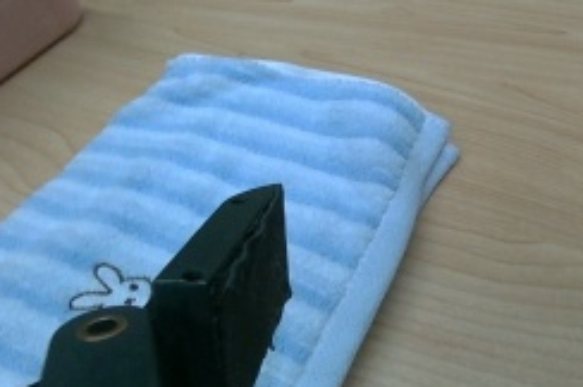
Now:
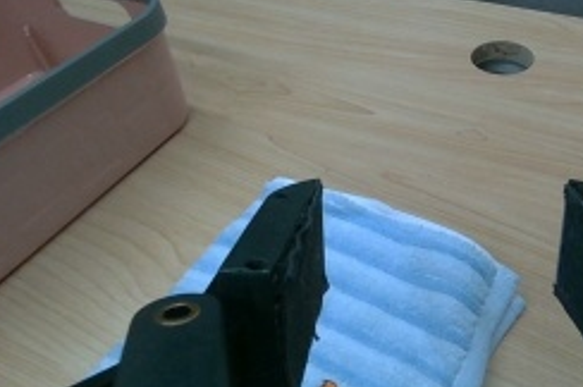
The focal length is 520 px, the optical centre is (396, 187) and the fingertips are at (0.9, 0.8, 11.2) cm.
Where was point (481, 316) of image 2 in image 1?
[409, 159]
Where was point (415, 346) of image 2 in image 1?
[336, 193]
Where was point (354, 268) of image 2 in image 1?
[267, 128]
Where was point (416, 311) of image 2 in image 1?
[337, 161]
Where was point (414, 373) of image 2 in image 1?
[336, 218]
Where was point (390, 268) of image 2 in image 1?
[307, 126]
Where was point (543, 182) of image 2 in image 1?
[474, 47]
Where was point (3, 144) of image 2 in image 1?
out of view
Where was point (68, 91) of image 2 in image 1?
out of view
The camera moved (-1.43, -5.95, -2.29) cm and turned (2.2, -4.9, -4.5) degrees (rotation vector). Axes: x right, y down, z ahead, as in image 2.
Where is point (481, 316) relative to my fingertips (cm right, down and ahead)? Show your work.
Match in image 1: (409, 159)
Lens distortion: small
Without the rotation = (409, 159) rotated by (-2.2, 4.9, 4.5) degrees = (455, 182)
Disparity in y = 182 − 316 = -134 px
Pixels from centre = 182 − 187 = -5 px
Depth = (focal length × move down − pixels from centre × move ahead) / disparity = (520 × (-5.95) − (-5) × (-2.29)) / (-134) = (-3094 − 11.45) / (-134) = -3105.45 / (-134) = 23.2 cm
Right of the camera = (x − centre x) × depth / focal length = (481 − 396) × 23.2 / 520 = 3.8 cm
Down from the camera = (y − centre y) × depth / focal length = (316 − 187) × 23.2 / 520 = 5.8 cm
Offset = (right, down, depth) − fingertips = (3.8, 5.8, 23.2) − (0.9, 0.8, 11.2) = (2.9, 5.0, 12.0) cm
Would the fingertips close on that exact spot? no
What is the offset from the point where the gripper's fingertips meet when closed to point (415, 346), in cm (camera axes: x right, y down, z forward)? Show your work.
Match in image 1: (336, 193)
Lens distortion: small
Without the rotation = (336, 193) rotated by (-2.2, 4.9, 4.5) degrees = (380, 210)
Disparity in y = 210 − 346 = -136 px
Pixels from centre = 210 − 187 = 23 px
Depth = (focal length × move down − pixels from centre × move ahead) / disparity = (520 × (-5.95) − 23 × (-2.29)) / (-136) = (-3094 − (-52.67)) / (-136) = -3041.33 / (-136) = 22.4 cm
Right of the camera = (x − centre x) × depth / focal length = (415 − 396) × 22.4 / 520 = 0.8 cm
Down from the camera = (y − centre y) × depth / focal length = (346 − 187) × 22.4 / 520 = 6.8 cm
Offset = (right, down, depth) − fingertips = (0.8, 6.8, 22.4) − (0.9, 0.8, 11.2) = (-0.1, 6.0, 11.2) cm
Would the fingertips close on that exact spot? no
